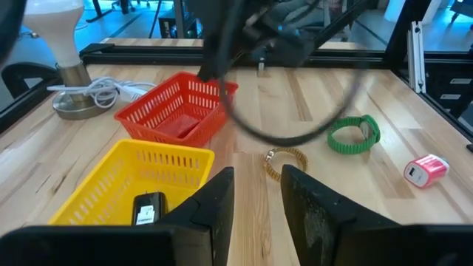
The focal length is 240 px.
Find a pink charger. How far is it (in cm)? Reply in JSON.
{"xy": [429, 167], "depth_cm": 28.1}
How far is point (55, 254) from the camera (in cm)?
3.5
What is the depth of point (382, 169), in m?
0.316
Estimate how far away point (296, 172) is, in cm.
9.7
